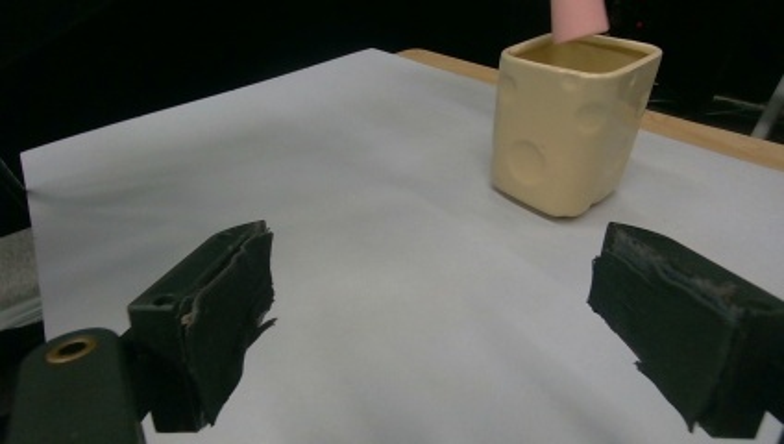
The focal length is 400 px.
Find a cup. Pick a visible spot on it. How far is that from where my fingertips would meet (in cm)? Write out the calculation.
Where the fingertips would meet: at (423, 245), depth ≈ 11.2 cm
Cup: at (575, 86), depth ≈ 23.3 cm
Forward = object depth − fingertip depth = 23.3 − 11.2 = 12.1 cm
Right of the fingertips ≈ 9.9 cm
Down from the fingertips ≈ -8.6 cm
Total distance = √(forward² + right² + down²) = √(12.1² + 9.9² + (-8.6)²) = 17.8 cm
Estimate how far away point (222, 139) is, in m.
0.443
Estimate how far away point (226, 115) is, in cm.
49.4
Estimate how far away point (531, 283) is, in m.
0.251
